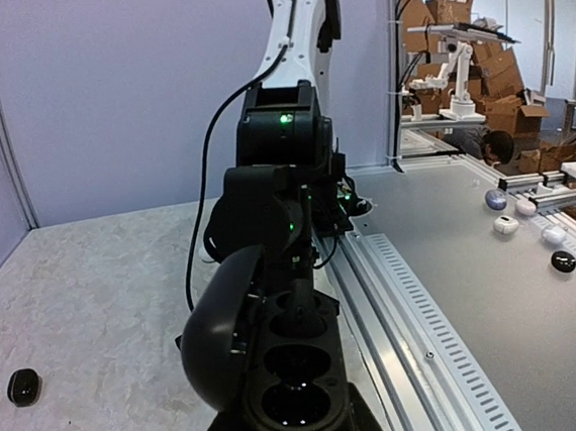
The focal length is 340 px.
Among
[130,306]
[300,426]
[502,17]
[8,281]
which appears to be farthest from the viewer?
[502,17]

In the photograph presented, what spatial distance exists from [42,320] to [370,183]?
73.9cm

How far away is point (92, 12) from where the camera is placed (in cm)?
60.9

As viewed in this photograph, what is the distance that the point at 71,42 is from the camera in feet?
2.066

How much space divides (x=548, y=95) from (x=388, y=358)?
514.0 cm

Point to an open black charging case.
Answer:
(297, 372)

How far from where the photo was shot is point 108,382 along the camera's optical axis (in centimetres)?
35.3

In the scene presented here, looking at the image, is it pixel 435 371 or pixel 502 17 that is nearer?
pixel 435 371

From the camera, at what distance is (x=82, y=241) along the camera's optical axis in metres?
0.670

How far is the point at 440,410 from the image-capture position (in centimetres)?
29.3

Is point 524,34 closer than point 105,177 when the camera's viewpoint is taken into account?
No

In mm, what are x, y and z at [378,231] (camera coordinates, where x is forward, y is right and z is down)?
(617, 166, 29)

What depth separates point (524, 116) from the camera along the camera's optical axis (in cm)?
348.1

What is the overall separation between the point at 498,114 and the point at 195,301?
4020 mm

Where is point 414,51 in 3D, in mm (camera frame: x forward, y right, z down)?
(799, 333, -434)

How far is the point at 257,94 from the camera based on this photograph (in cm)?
30.7

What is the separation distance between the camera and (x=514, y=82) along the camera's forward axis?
339.2cm

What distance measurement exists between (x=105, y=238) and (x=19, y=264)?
0.220 meters
